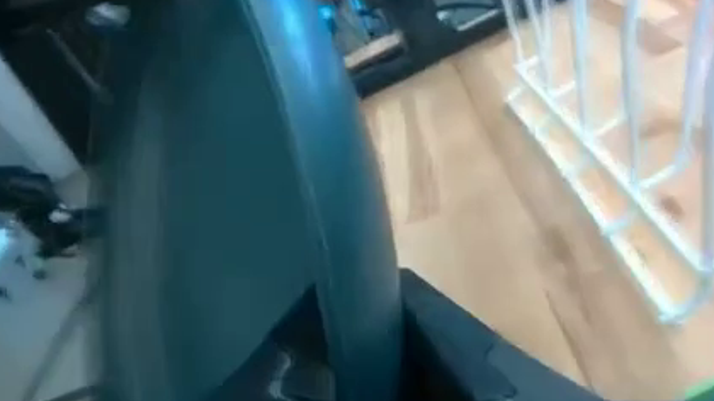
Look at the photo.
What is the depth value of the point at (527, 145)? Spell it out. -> Forty-six centimetres
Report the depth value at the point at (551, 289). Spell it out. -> Thirty-three centimetres
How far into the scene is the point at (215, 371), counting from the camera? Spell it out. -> Fifteen centimetres
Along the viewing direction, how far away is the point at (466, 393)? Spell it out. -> Six centimetres
